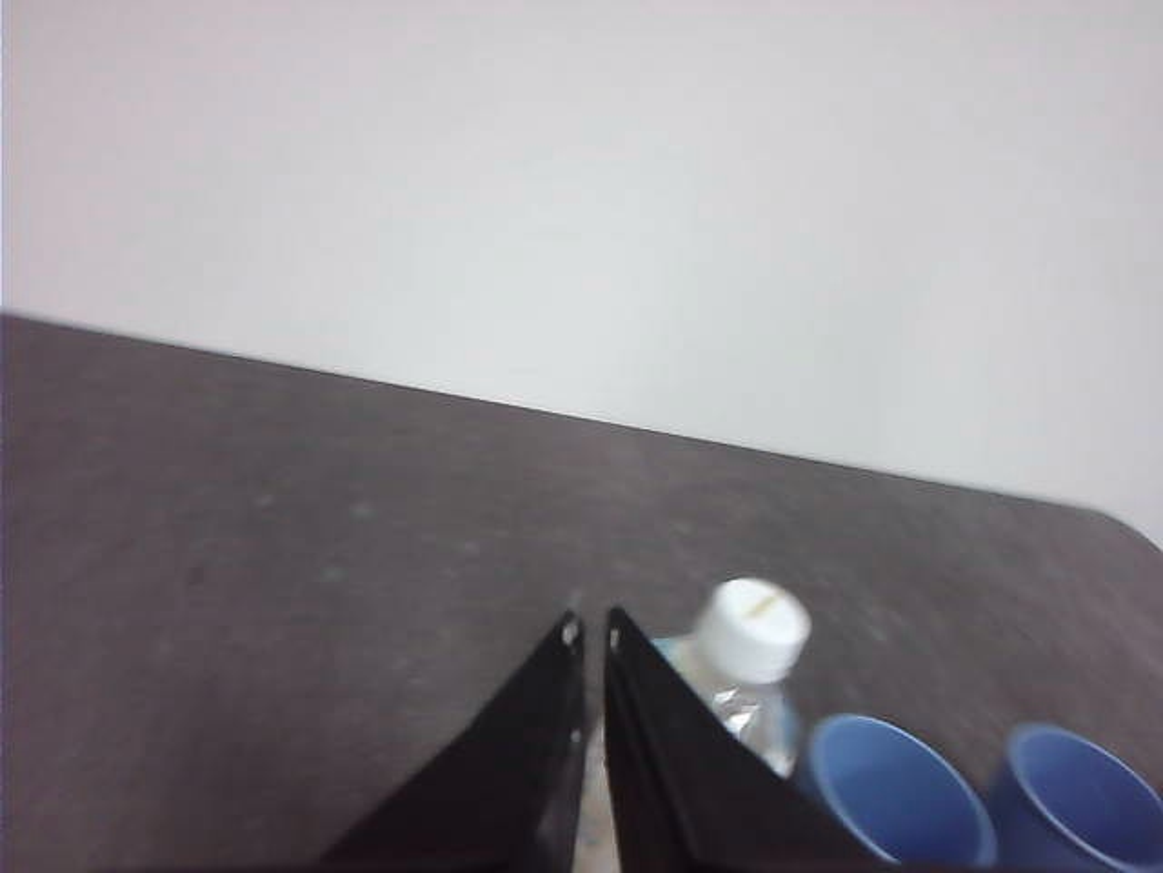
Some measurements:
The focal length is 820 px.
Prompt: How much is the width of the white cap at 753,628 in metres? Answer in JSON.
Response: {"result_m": 0.032}

